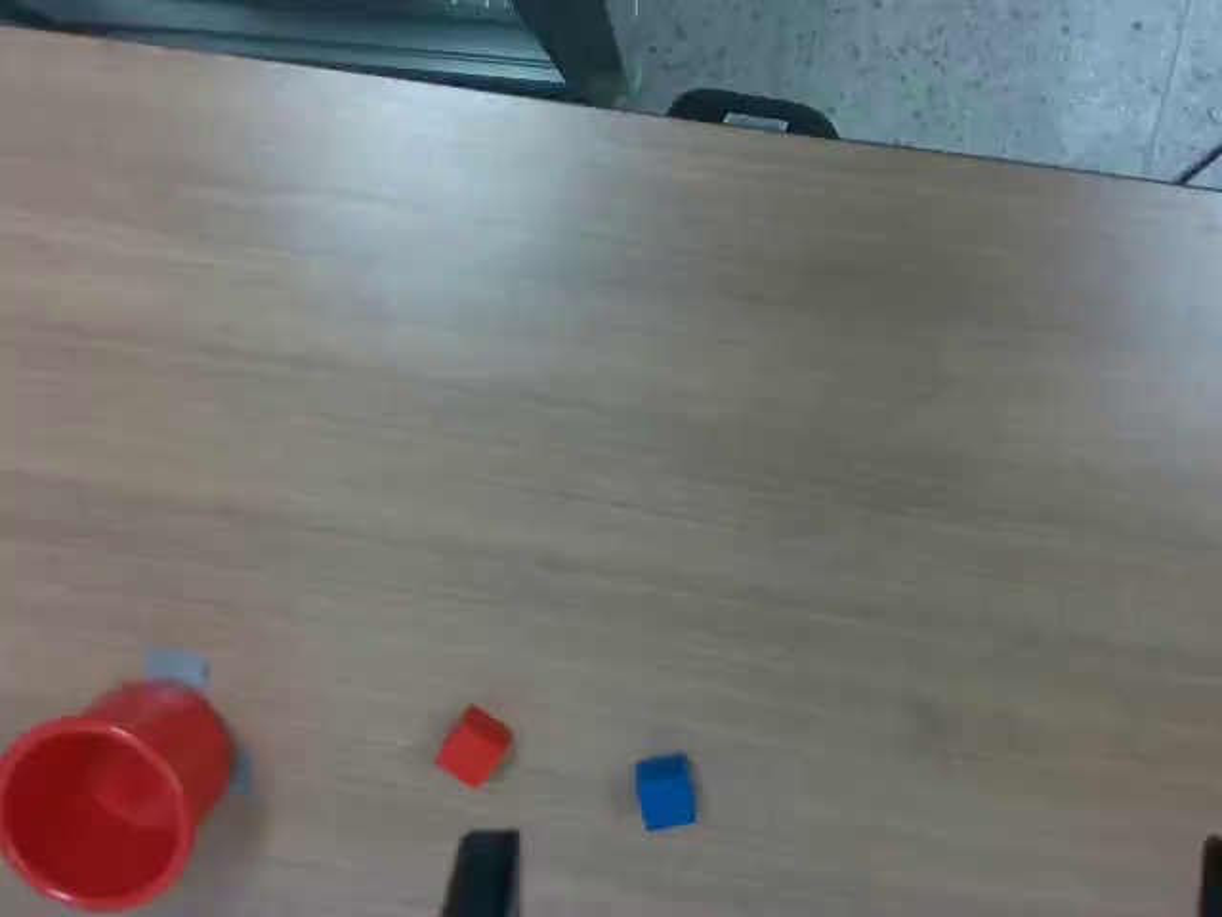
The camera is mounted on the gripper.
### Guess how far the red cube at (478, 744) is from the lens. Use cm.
56.6 cm or so.

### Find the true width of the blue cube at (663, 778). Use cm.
2.8 cm, roughly.

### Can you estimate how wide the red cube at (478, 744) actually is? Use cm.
roughly 2.9 cm

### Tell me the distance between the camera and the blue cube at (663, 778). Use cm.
It's 56.7 cm away.

